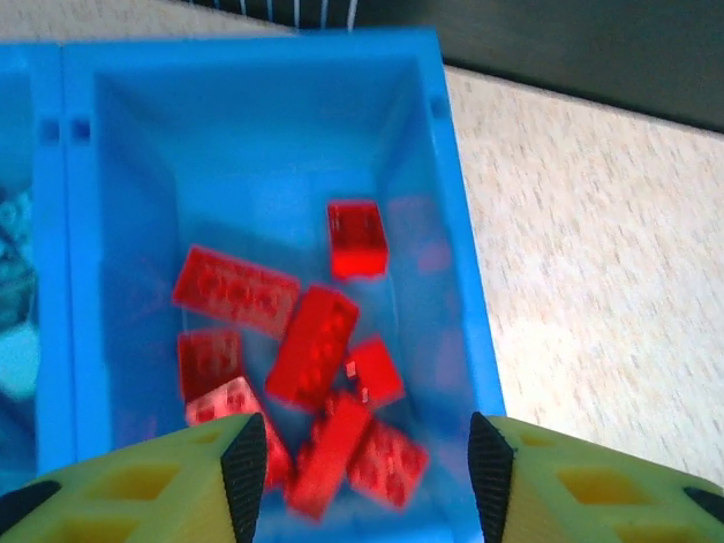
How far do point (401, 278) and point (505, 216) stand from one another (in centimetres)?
9.9

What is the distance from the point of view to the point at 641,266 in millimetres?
315

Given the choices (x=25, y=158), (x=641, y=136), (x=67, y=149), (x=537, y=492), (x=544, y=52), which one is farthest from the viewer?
(x=641, y=136)

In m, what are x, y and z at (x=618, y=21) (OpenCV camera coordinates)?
(0.155, -0.151, 0.268)

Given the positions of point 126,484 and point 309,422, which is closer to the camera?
point 126,484

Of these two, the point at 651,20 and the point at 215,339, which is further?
the point at 651,20

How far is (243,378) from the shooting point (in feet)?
0.76

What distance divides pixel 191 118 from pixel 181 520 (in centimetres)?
20.0

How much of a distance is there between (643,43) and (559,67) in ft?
0.17

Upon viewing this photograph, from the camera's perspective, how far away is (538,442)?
0.07 meters

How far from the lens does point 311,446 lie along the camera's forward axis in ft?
0.76

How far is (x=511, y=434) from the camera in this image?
0.257 feet

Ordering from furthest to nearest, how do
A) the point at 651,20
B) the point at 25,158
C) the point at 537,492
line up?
the point at 651,20 → the point at 25,158 → the point at 537,492

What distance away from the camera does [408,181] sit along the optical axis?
225 mm

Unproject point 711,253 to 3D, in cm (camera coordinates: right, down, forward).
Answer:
(25.6, -1.3, 32.5)

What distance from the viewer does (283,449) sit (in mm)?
236

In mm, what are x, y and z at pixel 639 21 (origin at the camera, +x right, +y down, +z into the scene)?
(166, -149, 265)

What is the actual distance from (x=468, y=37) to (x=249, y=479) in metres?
0.31

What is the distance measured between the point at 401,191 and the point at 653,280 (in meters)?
0.20

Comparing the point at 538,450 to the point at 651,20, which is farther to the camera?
the point at 651,20

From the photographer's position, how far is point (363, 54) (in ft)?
0.62

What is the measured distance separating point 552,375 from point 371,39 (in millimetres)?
230

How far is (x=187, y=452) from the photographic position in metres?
0.07
